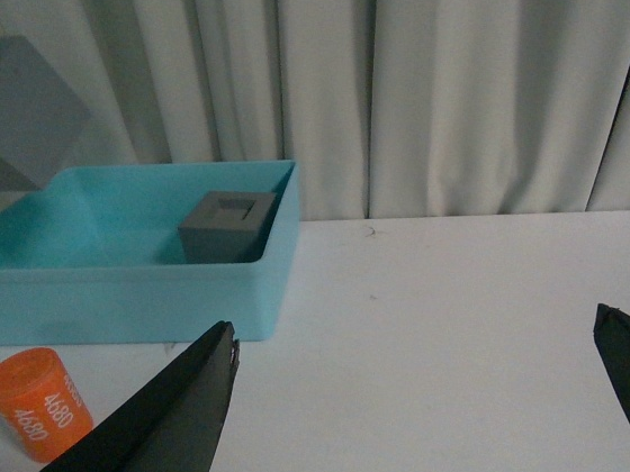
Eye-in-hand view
In a camera frame with z pointing forward, is the z-offset from the matte gray cube located at (226, 229) to the orange cylinder located at (43, 407) positive or negative?
Negative.

In the OpenGL convention, where the camera looks down the negative z axis, which object has the more negative z value, the matte gray cube located at (226, 229) or the orange cylinder located at (43, 407)?
The matte gray cube.

Scrolling through this picture from its lower end, which of the orange cylinder located at (43, 407) or the matte gray cube located at (226, 229) do you come across first?
The orange cylinder.

Is the orange cylinder located at (43, 407) less or more of a hazard to an arm working on the right side of the view than to one on the left?
Less.

In pixel coordinates, is x of the orange cylinder located at (43, 407) minus x of the matte gray cube located at (226, 229) negative or positive?
Negative.

